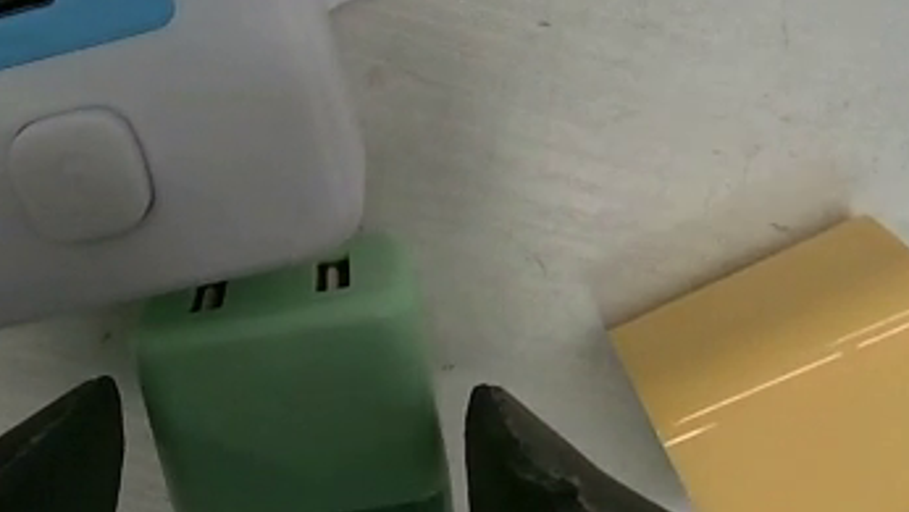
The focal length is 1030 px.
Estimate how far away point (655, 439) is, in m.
0.175
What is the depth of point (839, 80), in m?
0.147
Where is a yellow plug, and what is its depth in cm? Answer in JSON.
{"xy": [810, 392], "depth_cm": 14.0}
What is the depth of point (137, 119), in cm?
11.7
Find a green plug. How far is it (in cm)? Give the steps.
Location: (285, 379)
Endpoints: (155, 439), (433, 393)
Size in the image = √((433 - 155)² + (439 - 393)²) = 282 px
True size ≈ 3.8 cm
Distance from the camera = focal length × true size / size in the image = 1030 × 3.8 / 282 = 13.9 cm
